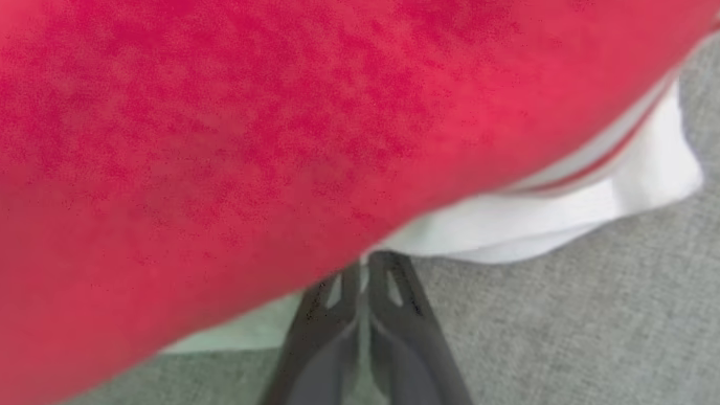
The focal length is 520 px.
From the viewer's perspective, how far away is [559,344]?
0.11 m

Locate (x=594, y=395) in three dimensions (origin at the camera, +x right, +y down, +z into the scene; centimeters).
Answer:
(4.9, 4.1, 10.7)

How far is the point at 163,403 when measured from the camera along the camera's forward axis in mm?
95

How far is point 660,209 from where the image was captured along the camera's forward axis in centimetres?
10.9

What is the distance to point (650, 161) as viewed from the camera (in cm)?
10.0

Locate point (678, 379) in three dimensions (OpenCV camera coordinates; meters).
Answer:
(0.069, 0.039, 0.111)

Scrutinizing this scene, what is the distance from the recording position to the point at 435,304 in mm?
102

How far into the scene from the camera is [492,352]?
104 millimetres

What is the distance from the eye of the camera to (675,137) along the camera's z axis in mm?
102

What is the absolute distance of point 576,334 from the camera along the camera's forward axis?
10.7 centimetres

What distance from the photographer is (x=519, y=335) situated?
105mm

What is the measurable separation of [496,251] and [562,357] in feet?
0.09

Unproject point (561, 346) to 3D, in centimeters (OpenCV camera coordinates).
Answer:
(4.2, 3.0, 10.6)
